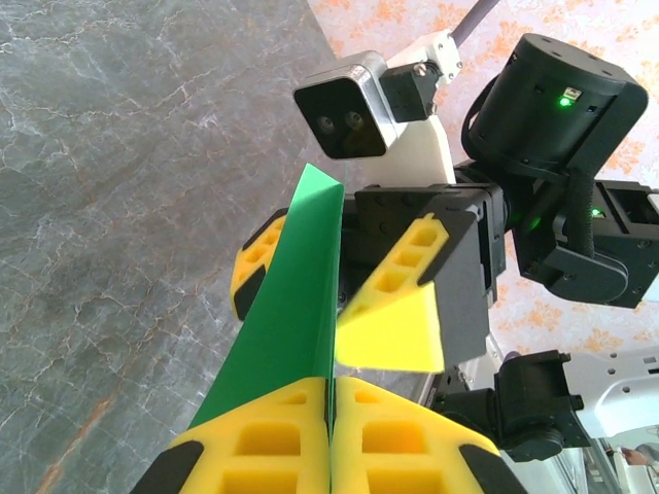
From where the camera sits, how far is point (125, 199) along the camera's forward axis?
0.818 feet

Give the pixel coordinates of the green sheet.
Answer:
(293, 310)

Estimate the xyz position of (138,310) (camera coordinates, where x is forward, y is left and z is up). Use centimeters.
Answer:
(23.1, 10.7, -3.6)

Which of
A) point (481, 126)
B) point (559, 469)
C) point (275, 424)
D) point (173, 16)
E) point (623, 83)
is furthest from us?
point (559, 469)

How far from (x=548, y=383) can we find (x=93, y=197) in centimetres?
40.5

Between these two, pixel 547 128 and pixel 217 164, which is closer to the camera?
pixel 547 128

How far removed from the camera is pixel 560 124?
18.4 cm

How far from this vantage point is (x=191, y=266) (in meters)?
0.271

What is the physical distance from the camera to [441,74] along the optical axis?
0.590 ft

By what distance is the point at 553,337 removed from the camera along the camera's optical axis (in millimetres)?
686

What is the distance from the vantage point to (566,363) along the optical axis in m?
0.381

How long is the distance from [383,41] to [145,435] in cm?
64.6

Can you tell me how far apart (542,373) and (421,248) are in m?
0.318

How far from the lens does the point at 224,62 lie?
1.263 ft

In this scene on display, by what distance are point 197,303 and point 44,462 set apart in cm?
11.4

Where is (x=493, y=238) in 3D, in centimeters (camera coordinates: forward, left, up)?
(17.4, -7.3, 0.4)

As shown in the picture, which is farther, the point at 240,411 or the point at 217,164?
the point at 217,164

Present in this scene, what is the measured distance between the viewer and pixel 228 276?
294 mm
